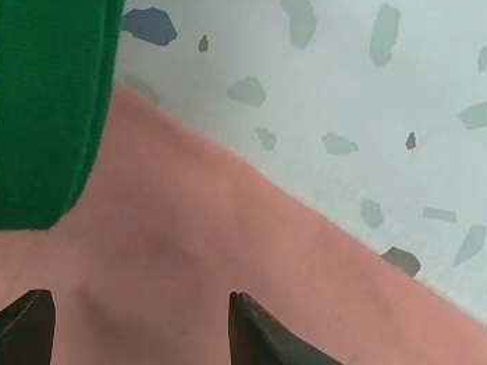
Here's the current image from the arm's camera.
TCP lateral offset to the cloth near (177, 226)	right 1.1 cm
